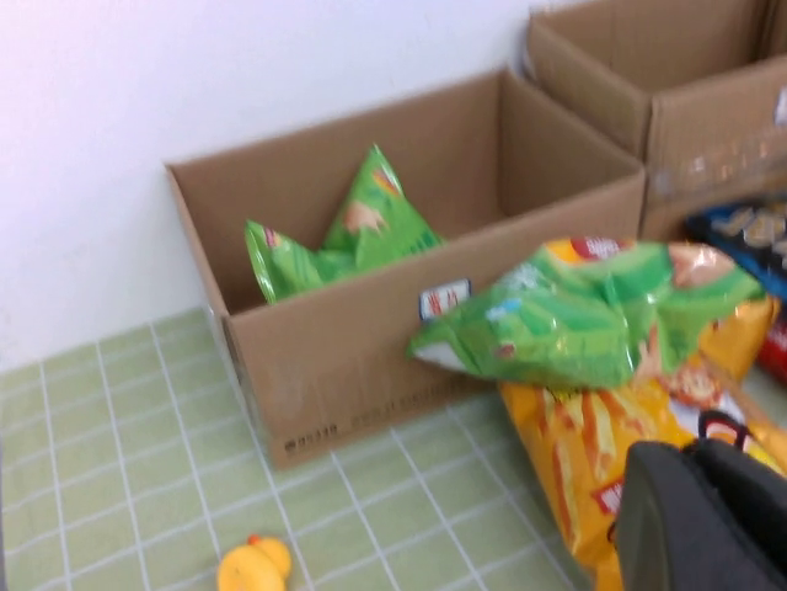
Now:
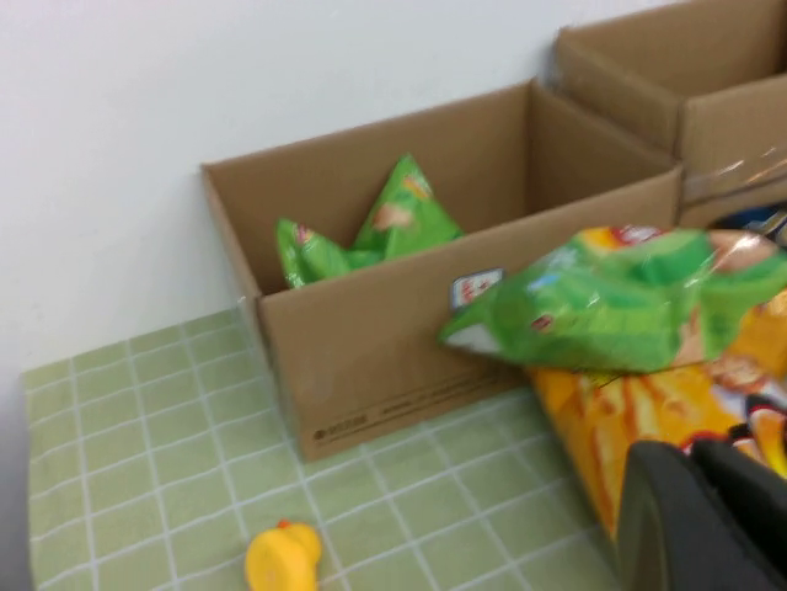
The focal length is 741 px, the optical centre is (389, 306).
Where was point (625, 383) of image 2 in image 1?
[585, 399]
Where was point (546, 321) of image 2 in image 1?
[508, 350]
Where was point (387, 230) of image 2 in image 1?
[357, 231]
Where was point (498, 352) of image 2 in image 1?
[465, 370]
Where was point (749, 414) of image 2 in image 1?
[703, 431]
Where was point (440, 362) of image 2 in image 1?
[408, 371]
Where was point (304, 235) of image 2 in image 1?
[272, 239]
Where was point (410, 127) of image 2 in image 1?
[377, 122]
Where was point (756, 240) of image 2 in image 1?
[714, 256]
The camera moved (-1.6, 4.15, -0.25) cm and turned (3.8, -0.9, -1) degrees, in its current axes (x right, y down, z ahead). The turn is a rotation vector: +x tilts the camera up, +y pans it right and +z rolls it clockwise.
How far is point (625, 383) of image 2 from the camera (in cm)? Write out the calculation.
In image 1: (585, 399)
Lens distortion: small
Corrected for the turn = (585, 399) rotated by (-3.8, 0.9, 1) degrees = (598, 454)
Parallax in y = 454 − 383 = 71 px
Pixels from centre = 454 − 306 = 148 px
Depth = (focal length × move down − pixels from centre × move ahead) ÷ parallax = (741 × 4.15 − 148 × (-0.25)) ÷ 71 = (3075.15 − (-37)) ÷ 71 = 3112.15 ÷ 71 = 43.8 cm
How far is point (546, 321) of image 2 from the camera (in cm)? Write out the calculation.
In image 1: (508, 350)
Lens distortion: small
Corrected for the turn = (508, 350) rotated by (-3.8, 0.9, 1) degrees = (520, 402)
Parallax in y = 402 − 321 = 81 px
Pixels from centre = 402 − 306 = 96 px
Depth = (focal length × move down − pixels from centre × move ahead) ÷ parallax = (741 × 4.15 − 96 × (-0.25)) ÷ 81 = (3075.15 − (-24)) ÷ 81 = 3099.15 ÷ 81 = 38.3 cm
